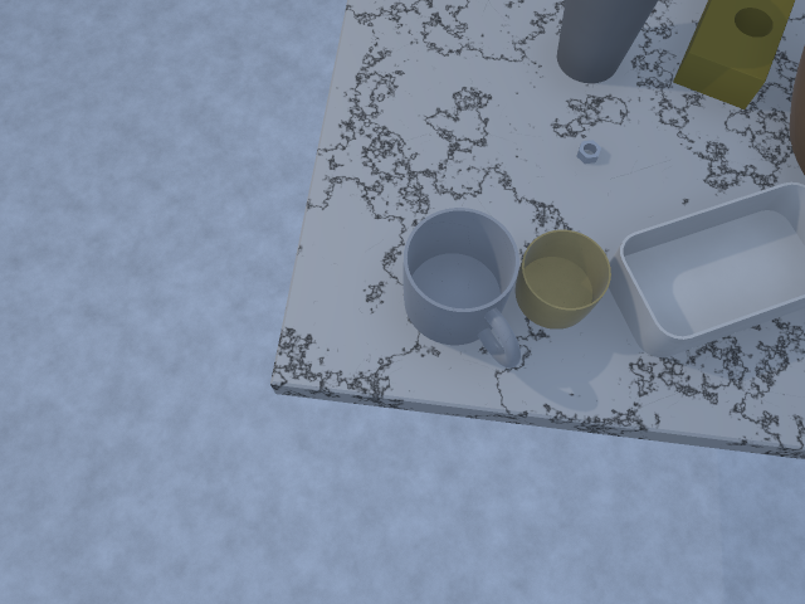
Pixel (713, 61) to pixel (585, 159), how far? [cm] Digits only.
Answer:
13
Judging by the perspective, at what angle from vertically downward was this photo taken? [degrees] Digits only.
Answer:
22
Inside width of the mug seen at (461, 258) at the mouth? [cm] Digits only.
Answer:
7
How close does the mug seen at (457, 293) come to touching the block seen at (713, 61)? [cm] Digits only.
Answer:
24
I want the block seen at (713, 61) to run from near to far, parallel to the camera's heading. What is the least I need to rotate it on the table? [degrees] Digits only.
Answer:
25
